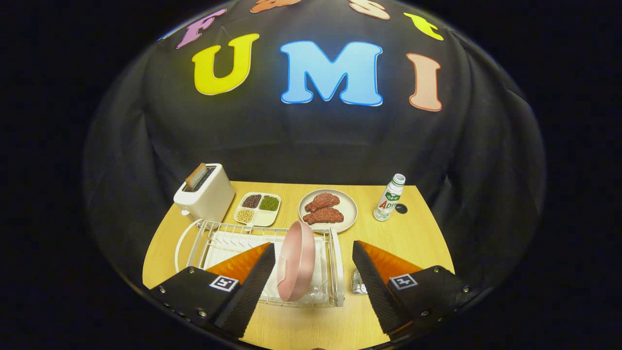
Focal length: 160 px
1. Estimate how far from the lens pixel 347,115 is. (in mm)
510
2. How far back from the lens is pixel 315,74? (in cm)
40.8
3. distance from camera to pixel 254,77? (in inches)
15.9
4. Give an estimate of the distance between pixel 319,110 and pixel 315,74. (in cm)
15.2
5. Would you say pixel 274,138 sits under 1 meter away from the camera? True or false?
True.
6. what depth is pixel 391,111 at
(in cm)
48.1
